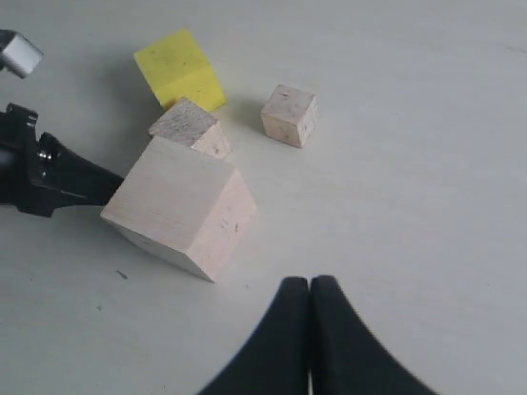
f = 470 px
Question: If the large pale wood cube located at [183, 204] were moved slightly rightward in the frame, would it get farther from the smallest bare wood cube located at [289, 114] in the image?
Answer: no

Question: Suppose something hits the smaller bare wood cube located at [187, 123] on the side opposite the smallest bare wood cube located at [289, 114]. Does the smaller bare wood cube located at [187, 123] move left or right in the image?
Answer: right

Question: Would the large pale wood cube located at [183, 204] have to move leftward in the picture to reach its centre?
Answer: no

